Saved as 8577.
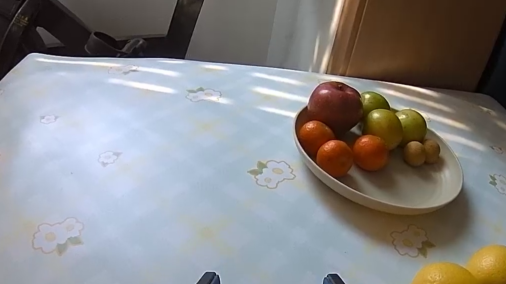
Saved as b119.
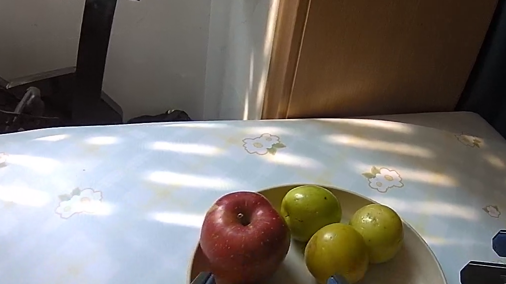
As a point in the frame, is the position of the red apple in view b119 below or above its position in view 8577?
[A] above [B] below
B
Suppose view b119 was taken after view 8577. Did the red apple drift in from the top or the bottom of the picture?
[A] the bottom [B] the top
B
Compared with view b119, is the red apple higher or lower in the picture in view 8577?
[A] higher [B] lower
A
